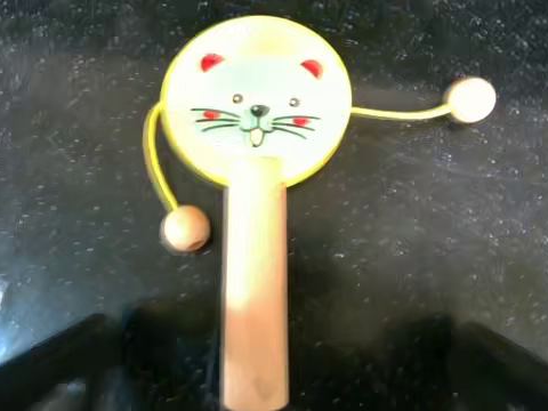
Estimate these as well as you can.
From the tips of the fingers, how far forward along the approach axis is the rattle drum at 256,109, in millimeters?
18 mm.
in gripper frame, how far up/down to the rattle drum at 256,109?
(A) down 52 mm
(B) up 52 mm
B
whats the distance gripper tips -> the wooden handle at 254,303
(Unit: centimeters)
2.0 cm.
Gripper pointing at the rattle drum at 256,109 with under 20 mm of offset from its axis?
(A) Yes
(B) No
B
